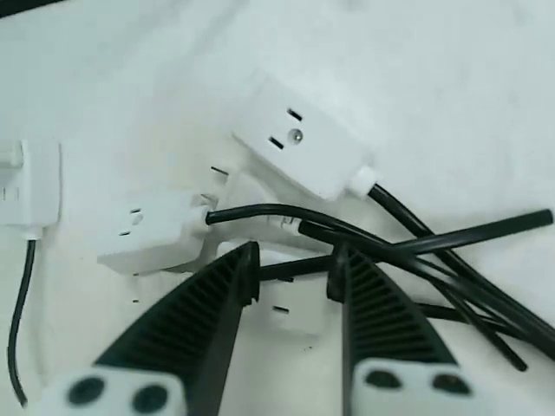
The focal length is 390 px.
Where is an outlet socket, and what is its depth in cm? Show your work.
Location: (300, 146)
Endpoints: (246, 104), (351, 176)
Size in the image = sqrt((351 - 246)^2 + (176 - 104)^2) = 127 px
Actual size ≈ 4.7 cm
Depth = focal length * actual size / size in the image = 390 * 4.7 / 127 = 14.4 cm
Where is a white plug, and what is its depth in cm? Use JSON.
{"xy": [291, 314], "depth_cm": 14.1}
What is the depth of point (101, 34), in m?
0.200
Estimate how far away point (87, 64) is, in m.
0.205
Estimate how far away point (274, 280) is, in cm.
14.3
